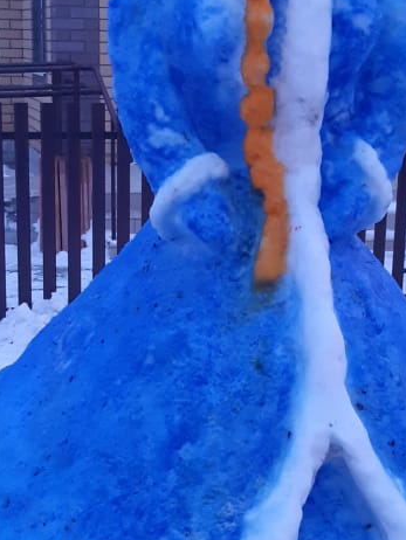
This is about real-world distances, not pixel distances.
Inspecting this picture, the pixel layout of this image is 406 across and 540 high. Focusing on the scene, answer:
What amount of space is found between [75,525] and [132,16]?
1.23 meters

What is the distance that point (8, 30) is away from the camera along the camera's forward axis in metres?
12.9

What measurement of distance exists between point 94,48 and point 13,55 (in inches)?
71.8

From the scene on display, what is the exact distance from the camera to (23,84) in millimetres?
12783

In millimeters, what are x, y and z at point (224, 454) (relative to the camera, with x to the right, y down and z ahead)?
(49, 427, 2720)

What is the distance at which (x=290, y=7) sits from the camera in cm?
276

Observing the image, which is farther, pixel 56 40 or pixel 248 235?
pixel 56 40

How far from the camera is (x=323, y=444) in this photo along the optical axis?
2691 millimetres

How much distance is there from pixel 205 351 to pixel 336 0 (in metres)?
0.89

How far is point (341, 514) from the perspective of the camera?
2.84 meters

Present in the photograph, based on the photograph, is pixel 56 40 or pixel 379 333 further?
pixel 56 40

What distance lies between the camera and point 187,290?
9.51ft

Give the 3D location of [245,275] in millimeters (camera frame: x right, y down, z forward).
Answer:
(102, 14, 2859)

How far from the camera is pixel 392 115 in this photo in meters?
3.00

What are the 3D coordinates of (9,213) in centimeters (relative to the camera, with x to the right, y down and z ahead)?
(-175, -51, 1082)

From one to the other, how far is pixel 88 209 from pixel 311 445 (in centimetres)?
793

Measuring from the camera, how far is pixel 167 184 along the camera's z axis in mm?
2819

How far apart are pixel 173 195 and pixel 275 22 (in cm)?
46

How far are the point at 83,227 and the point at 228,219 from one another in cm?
689

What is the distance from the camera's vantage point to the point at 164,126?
2840 millimetres

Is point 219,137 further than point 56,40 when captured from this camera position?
No
